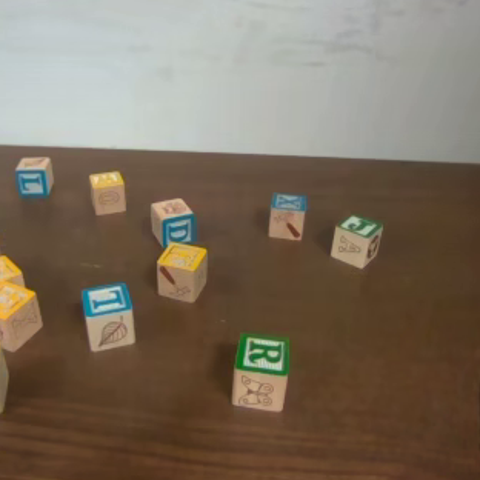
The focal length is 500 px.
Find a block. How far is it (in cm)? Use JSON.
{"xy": [262, 351], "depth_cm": 29.4}
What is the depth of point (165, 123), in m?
0.629
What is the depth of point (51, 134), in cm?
64.6
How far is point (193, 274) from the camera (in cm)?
36.7
